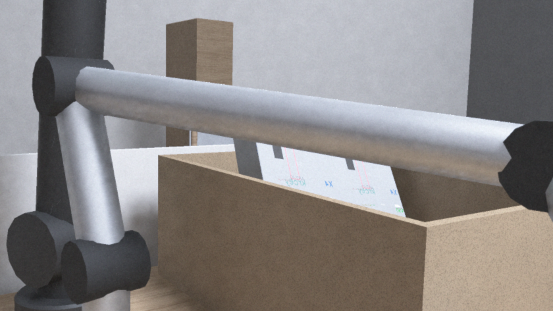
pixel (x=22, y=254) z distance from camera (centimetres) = 75.4
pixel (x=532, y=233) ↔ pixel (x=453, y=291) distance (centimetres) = 13.5
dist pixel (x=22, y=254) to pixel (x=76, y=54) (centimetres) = 29.3
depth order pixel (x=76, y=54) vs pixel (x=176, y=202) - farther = pixel (x=176, y=202)
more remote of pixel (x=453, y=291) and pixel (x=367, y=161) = pixel (x=453, y=291)
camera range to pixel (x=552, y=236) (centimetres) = 60.2
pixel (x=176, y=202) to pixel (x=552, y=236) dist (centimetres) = 56.4
